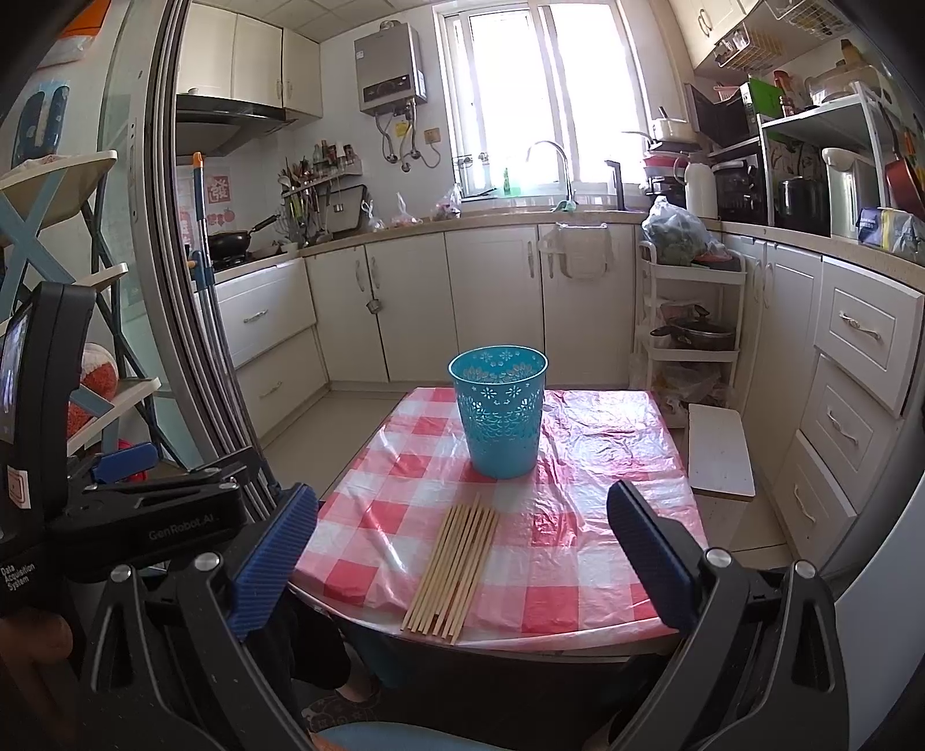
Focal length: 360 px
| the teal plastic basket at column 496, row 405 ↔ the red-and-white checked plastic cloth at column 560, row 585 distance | 22cm |
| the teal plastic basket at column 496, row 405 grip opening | 11cm |
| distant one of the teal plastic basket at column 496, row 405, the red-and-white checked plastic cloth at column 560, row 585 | the teal plastic basket |
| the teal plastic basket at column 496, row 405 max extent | 19cm |
